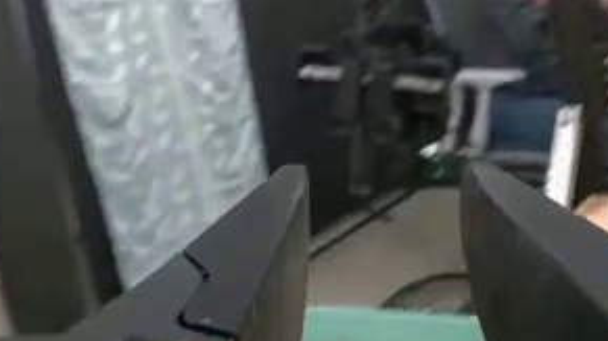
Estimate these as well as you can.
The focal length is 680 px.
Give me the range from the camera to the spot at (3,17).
1.92 m
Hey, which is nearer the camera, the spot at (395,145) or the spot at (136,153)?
The spot at (395,145)
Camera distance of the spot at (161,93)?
2.23 m
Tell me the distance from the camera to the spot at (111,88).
2.09 m
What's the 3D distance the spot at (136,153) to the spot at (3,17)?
0.56 m
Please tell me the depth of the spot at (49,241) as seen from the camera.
2.08 m
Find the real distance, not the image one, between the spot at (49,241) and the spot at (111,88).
0.49 m
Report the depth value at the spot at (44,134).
1.96 m
